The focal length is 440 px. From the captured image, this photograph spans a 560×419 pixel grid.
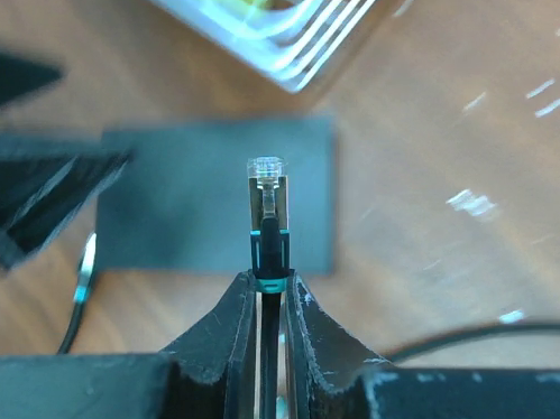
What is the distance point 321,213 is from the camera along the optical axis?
0.857ft

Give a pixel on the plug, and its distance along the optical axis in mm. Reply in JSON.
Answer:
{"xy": [266, 192], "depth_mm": 131}

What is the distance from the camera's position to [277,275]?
0.14 metres

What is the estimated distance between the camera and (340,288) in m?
0.28

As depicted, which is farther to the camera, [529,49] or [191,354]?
[529,49]

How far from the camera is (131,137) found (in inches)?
11.70

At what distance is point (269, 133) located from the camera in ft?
0.90

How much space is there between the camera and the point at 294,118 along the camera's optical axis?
29.9 centimetres

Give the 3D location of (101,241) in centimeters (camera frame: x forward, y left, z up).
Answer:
(28.9, 11.8, -2.1)

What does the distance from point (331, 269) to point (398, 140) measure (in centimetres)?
9.2

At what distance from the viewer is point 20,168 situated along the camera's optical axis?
18.5 cm

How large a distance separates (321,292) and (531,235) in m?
0.13

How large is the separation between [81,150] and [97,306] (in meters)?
0.15

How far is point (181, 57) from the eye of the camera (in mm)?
323

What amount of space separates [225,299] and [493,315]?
0.669ft

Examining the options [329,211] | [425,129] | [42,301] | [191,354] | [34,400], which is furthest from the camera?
[42,301]

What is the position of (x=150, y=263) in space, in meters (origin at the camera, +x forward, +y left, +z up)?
(0.280, 0.082, -0.035)

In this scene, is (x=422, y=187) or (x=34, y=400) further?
(x=422, y=187)
